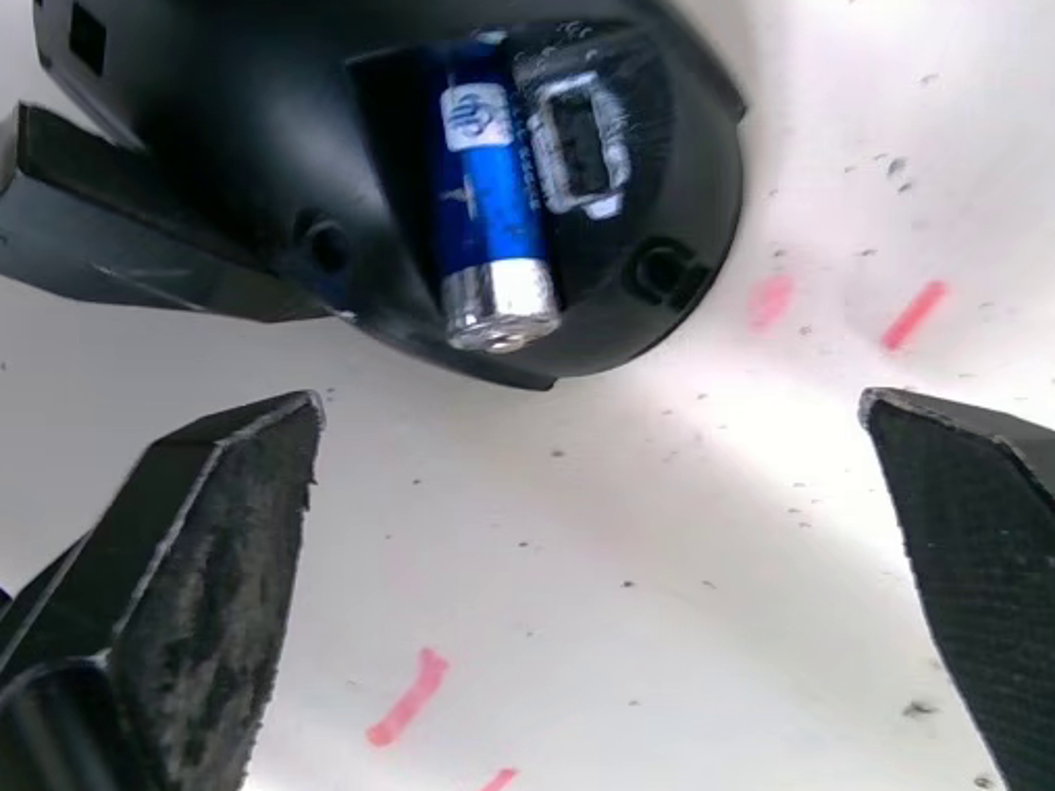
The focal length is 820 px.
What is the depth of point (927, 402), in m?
0.094
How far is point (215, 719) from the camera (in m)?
0.068
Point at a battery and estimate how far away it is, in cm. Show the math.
Position in the image: (500, 300)
Opposite edges: (454, 49), (508, 351)
Size in pixels = √((508 - 454)² + (351 - 49)²) = 307 px
Real size ≈ 3.8 cm
Depth = focal length · real size / size in pixels = 820 · 3.8 / 307 = 10.1 cm
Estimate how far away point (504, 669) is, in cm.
13.3
